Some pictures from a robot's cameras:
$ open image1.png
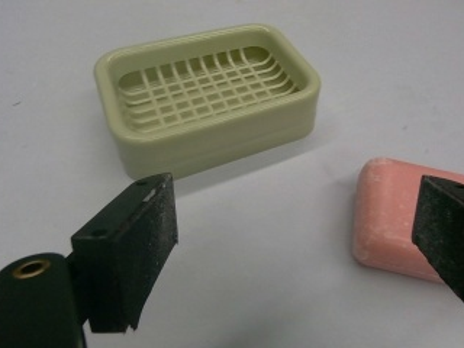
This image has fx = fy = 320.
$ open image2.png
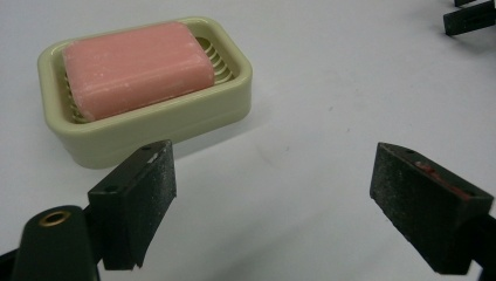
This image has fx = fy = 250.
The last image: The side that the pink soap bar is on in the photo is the left.
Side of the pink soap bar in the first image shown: right.
